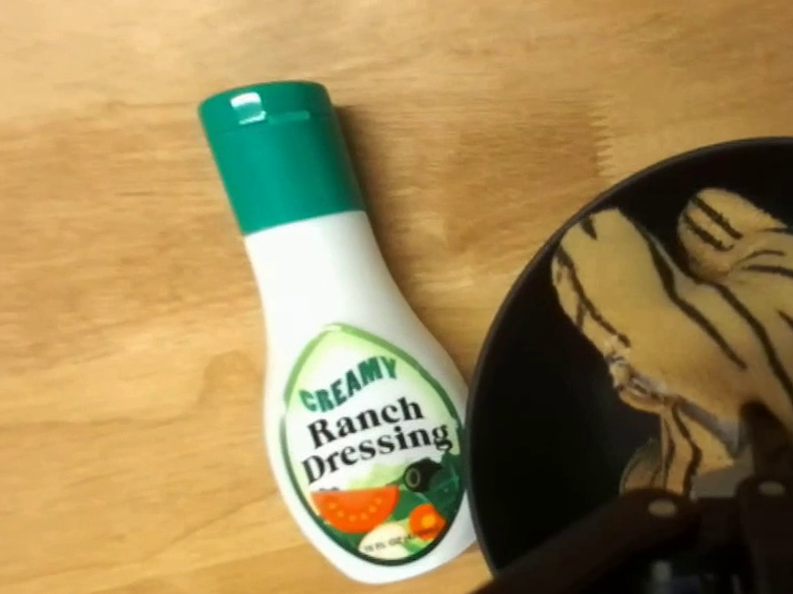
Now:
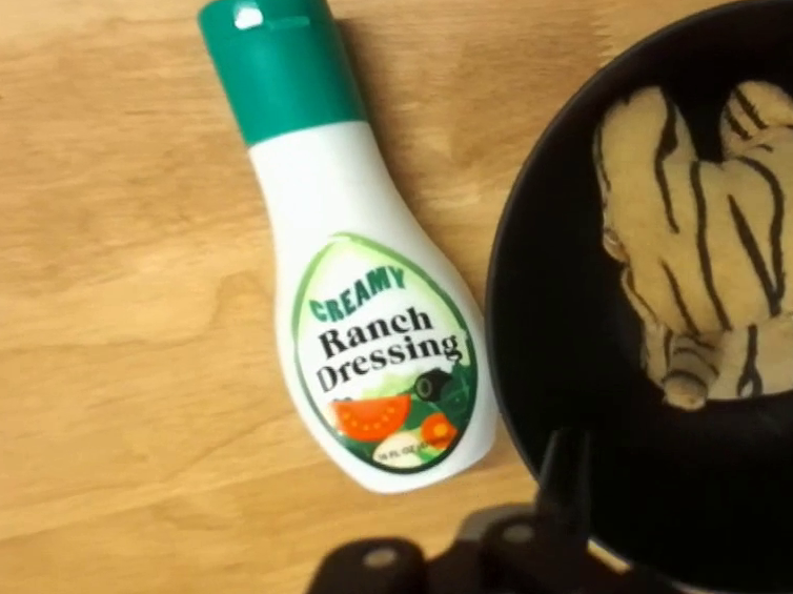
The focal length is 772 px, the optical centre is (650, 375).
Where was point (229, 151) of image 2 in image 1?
[223, 233]
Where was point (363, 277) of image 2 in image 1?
[354, 367]
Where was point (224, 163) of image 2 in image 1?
[218, 244]
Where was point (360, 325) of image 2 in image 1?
[350, 415]
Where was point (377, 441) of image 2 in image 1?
[362, 532]
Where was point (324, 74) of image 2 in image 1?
[323, 165]
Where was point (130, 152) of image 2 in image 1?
[124, 233]
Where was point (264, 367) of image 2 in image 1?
[250, 447]
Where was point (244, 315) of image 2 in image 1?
[232, 395]
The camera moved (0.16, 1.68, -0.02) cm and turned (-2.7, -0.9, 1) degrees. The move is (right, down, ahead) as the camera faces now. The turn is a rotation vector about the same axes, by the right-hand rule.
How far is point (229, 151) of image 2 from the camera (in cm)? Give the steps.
Same point in image 1: (223, 233)
Lens distortion: small
With the camera's turn undone = (223, 233) rotated by (2.7, 0.9, -1) degrees = (232, 204)
Parallax in y = 204 - 151 = 53 px
Pixels from centre = 204 - 375 = -171 px
Depth = (focal length * move down - pixels from centre * move ahead) / parallax = (772 * 1.68 - (-171) * (-0.02)) / 53 = (1296.96 - 3.42) / 53 = 1293.54 / 53 = 24.4 cm
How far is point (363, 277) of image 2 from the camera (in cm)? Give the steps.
Same point in image 1: (354, 367)
Lens distortion: small
With the camera's turn undone = (354, 367) rotated by (2.7, 0.9, -1) degrees = (367, 336)
Parallax in y = 336 - 277 = 59 px
Pixels from centre = 336 - 375 = -39 px
Depth = (focal length * move down - pixels from centre * move ahead) / parallax = (772 * 1.68 - (-39) * (-0.02)) / 59 = (1296.96 - 0.78) / 59 = 1296.18 / 59 = 22.0 cm
